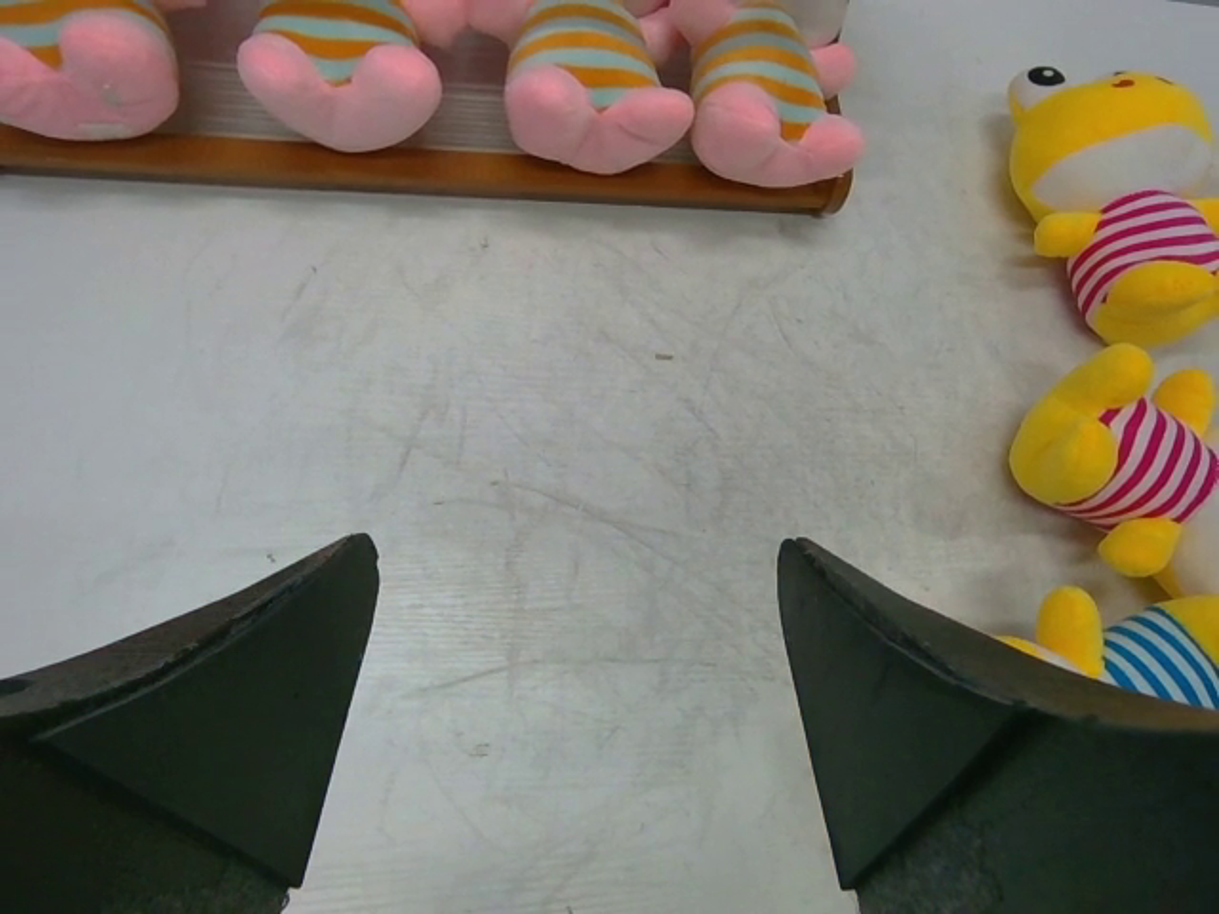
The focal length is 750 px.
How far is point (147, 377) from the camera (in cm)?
37.8
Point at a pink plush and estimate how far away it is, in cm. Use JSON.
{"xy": [759, 141], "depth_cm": 39.3}
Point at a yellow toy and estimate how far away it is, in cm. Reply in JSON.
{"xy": [1111, 452], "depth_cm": 37.8}
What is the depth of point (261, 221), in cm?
41.6
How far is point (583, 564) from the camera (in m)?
0.385
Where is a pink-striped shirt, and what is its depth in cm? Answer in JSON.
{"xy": [1149, 227], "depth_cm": 44.2}
